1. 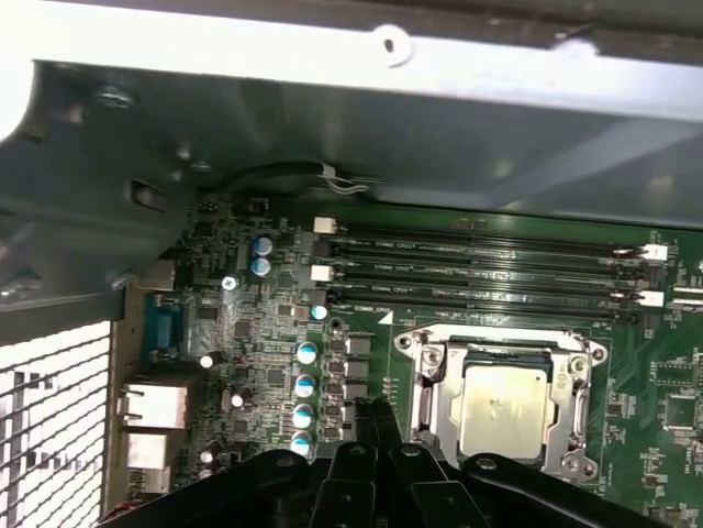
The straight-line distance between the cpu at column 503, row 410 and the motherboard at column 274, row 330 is 11.3 cm.
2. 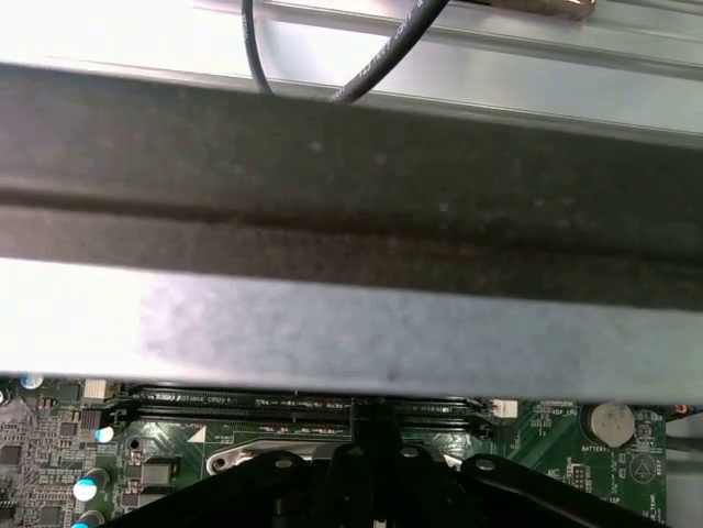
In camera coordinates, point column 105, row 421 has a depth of 15.2 cm.
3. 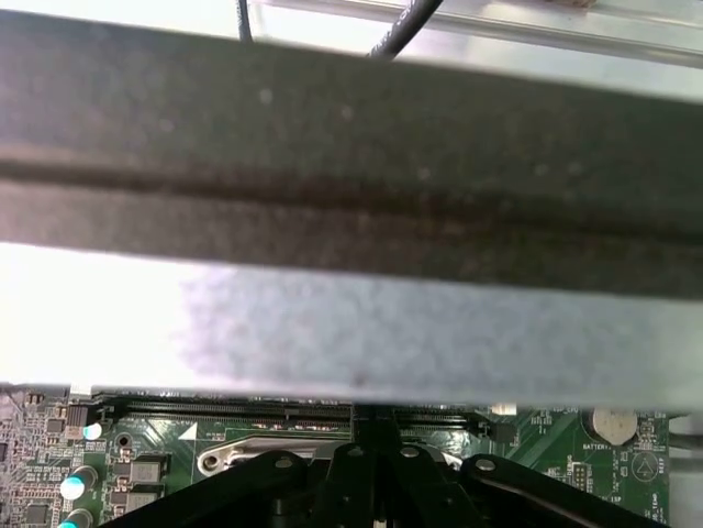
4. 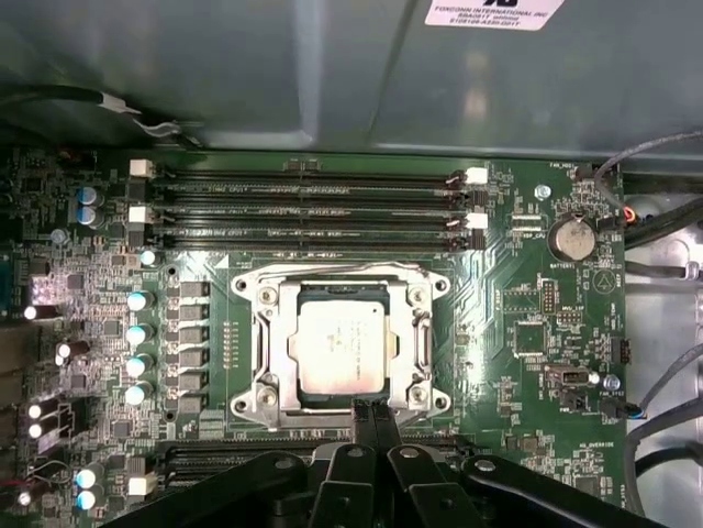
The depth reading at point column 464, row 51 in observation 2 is 22.6 cm.
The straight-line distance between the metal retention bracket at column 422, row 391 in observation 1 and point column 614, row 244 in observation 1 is 11.6 cm.
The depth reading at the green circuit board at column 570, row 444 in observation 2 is 18.7 cm.
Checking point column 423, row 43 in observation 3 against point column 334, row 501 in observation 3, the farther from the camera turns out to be point column 423, row 43 in observation 3.
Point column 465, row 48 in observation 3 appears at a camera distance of 21.9 cm.
